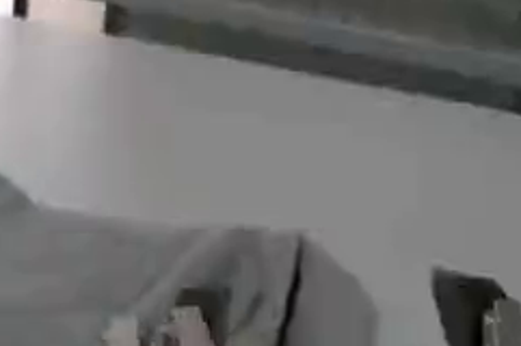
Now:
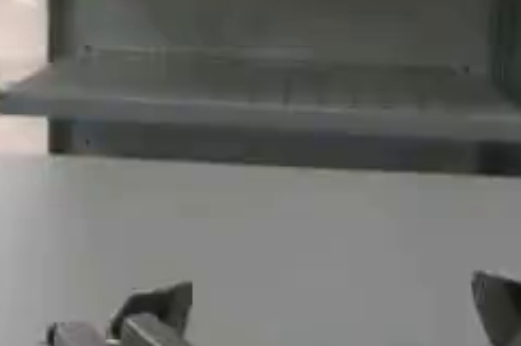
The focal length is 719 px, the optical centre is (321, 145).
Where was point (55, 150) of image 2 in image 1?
[107, 31]
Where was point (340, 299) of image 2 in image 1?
[422, 209]
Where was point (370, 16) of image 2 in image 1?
out of view
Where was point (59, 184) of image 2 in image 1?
[157, 71]
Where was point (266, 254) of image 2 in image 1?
[353, 160]
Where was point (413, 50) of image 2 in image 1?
out of view
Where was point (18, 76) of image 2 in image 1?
out of view
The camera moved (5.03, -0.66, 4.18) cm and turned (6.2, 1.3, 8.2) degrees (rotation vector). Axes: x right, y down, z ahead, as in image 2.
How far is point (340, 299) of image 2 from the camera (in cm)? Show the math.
Match in image 1: (422, 209)
Lens distortion: small
With the camera's turn undone = (422, 209) rotated by (-6.2, -1.3, -8.2) degrees = (421, 274)
Parallax in x = 421 - 340 = 81 px
Pixels from centre = 421 - 321 = 100 px
Depth = (focal length · move right - pixels from centre · move ahead) / parallax = (719 · 5.03 - 100 · 4.18) / 81 = (3616.57 - 418) / 81 = 3198.57 / 81 = 39.5 cm
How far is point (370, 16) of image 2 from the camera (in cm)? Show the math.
Match in image 1: out of view, so can't triangulate
Depth ≈ 147.7 cm
